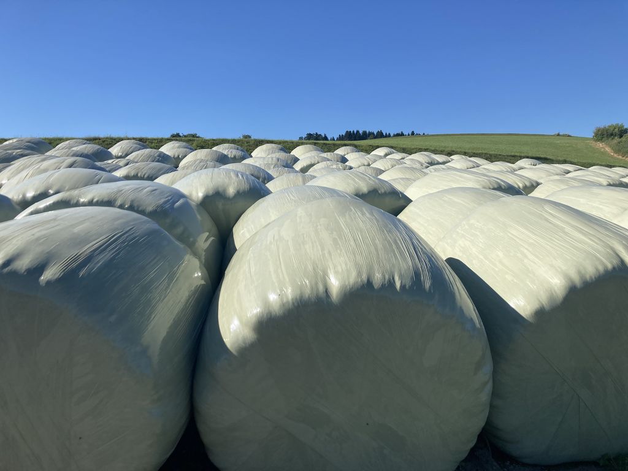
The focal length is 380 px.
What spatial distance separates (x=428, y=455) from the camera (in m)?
1.58

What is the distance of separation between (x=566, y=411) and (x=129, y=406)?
72.7 inches

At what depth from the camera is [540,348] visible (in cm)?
164

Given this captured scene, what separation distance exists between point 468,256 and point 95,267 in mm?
1648

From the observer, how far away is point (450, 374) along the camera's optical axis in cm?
148

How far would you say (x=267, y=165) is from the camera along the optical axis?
25.2 feet

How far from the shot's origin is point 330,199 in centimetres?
180

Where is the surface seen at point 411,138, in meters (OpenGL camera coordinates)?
(9.78, 9.71, -38.69)

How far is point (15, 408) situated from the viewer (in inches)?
51.3

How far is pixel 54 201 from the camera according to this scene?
2.15 meters

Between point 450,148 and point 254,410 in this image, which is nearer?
point 254,410

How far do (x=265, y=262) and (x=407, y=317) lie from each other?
577 mm

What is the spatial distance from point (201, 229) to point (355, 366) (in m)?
1.44

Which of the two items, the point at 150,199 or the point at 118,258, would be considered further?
the point at 150,199

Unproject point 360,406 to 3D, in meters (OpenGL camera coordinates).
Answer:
(0.18, -0.66, -1.49)

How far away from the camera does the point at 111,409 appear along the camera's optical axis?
133 centimetres

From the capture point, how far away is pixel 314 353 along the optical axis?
142cm

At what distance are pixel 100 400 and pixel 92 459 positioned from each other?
26 cm

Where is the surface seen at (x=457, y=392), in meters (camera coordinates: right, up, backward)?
(0.57, -0.62, -1.52)

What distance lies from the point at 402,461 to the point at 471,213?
1.31 metres

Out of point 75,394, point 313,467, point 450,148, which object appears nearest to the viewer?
point 75,394

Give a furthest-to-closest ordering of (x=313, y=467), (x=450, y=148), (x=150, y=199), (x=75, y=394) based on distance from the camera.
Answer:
(x=450, y=148), (x=150, y=199), (x=313, y=467), (x=75, y=394)

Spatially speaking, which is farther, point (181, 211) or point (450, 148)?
point (450, 148)
